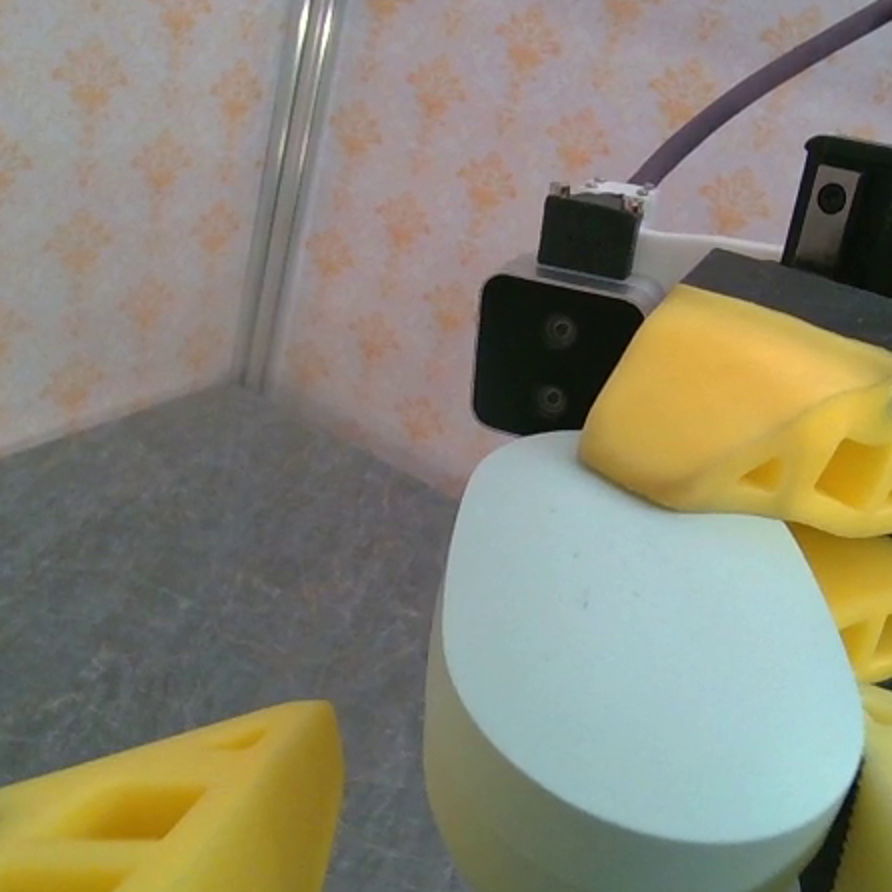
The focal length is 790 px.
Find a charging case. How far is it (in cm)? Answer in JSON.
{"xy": [643, 725], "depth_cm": 6.2}
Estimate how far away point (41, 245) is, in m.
0.578
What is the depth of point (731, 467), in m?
0.086
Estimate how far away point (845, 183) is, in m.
0.150
